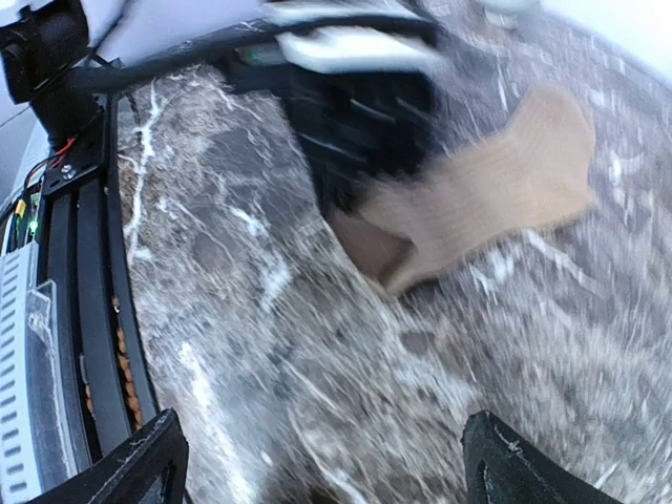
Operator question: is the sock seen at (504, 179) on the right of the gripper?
yes
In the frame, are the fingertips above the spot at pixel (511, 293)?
No.
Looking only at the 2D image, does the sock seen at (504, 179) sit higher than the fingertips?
Yes.
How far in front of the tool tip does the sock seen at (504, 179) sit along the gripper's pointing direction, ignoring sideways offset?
The sock seen at (504, 179): 6.3 in.
